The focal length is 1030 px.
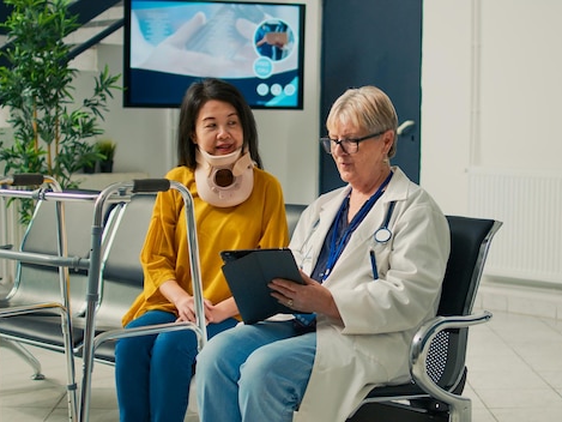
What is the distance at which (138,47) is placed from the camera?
6.51m

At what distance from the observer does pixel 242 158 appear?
125 inches

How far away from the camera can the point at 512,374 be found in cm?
460

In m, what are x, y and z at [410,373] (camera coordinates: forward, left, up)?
(2.52, -0.32, -0.40)

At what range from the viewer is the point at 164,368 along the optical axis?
2974mm

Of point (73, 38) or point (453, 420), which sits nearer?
point (453, 420)

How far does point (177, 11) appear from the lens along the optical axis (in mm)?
6555

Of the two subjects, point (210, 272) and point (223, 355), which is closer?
point (223, 355)

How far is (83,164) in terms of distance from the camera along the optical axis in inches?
243

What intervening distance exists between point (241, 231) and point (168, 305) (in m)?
0.32

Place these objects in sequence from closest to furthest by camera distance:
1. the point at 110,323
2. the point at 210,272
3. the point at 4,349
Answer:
1. the point at 210,272
2. the point at 110,323
3. the point at 4,349

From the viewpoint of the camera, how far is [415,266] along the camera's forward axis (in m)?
2.57

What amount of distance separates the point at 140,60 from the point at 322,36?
1.37 metres

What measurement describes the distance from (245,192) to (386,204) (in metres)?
0.63

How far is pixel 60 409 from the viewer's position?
3.98 meters

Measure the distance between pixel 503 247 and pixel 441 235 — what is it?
3.64m

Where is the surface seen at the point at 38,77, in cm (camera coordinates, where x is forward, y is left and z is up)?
(590, 139, 77)

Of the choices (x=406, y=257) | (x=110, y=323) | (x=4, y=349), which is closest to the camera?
(x=406, y=257)

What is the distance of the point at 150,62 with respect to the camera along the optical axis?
6538mm

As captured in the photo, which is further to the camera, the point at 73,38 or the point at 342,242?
the point at 73,38

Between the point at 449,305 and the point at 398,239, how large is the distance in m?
0.27

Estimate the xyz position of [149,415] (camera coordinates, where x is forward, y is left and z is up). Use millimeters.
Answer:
(3048, 390, -605)

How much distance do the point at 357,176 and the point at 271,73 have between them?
3979 millimetres
